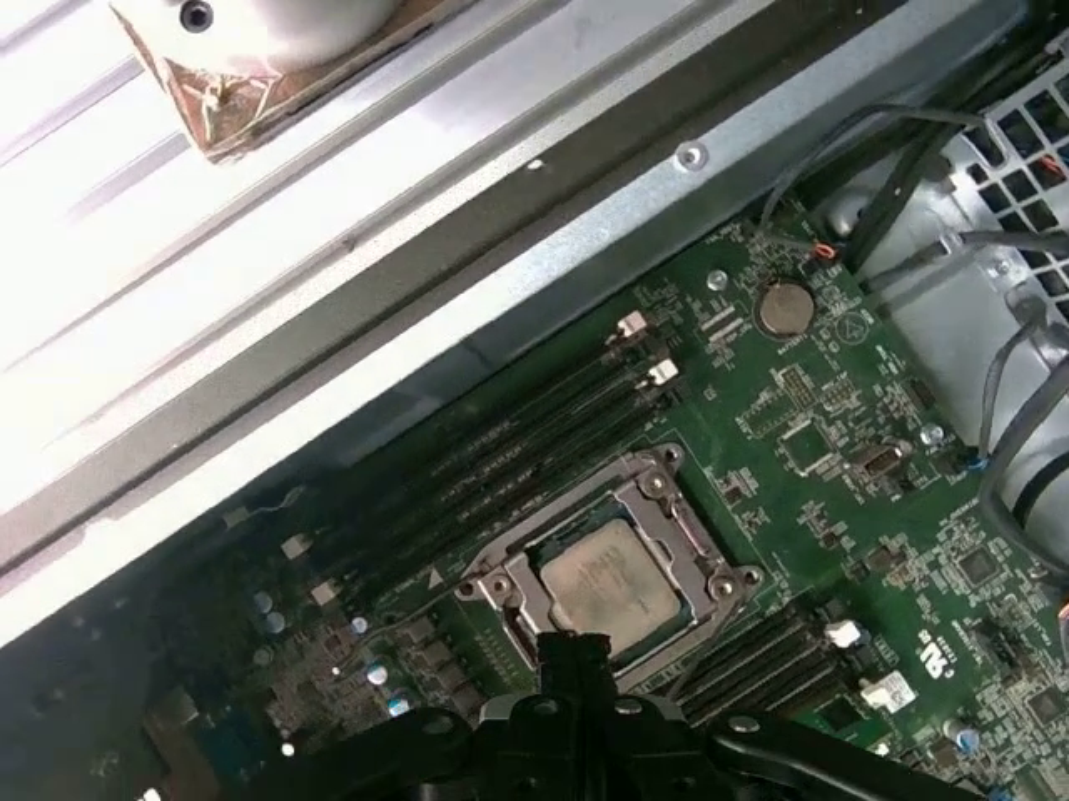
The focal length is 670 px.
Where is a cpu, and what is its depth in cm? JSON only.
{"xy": [610, 581], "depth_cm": 24.6}
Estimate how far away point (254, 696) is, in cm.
25.7
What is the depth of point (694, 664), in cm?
25.0
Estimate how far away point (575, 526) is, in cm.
25.3
